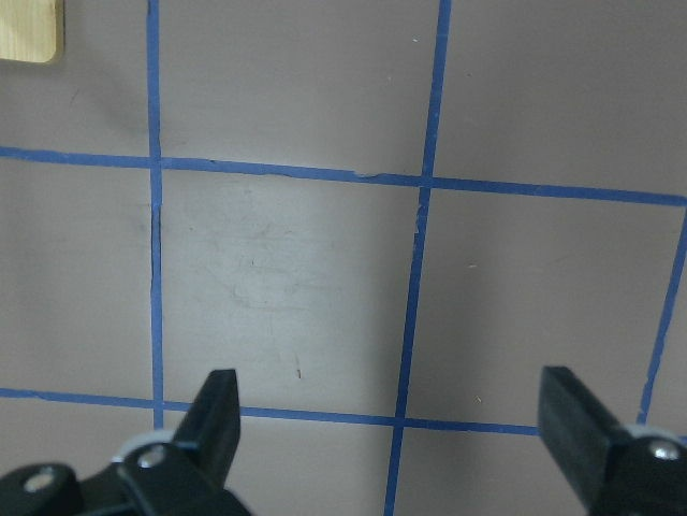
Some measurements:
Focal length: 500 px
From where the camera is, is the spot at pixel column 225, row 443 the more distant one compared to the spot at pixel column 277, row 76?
no
